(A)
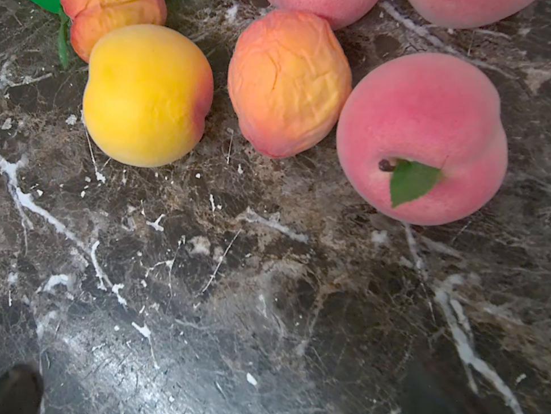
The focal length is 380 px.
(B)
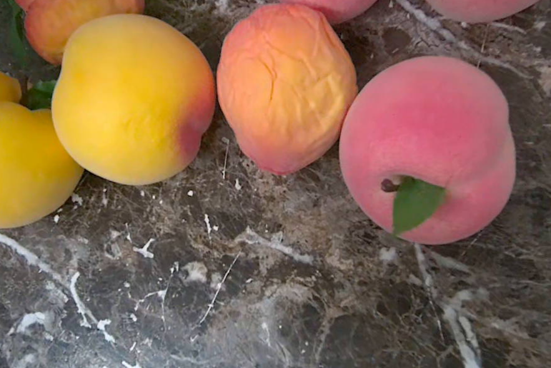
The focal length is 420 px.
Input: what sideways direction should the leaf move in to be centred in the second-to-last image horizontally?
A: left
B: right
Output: A
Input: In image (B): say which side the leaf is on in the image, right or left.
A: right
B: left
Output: A
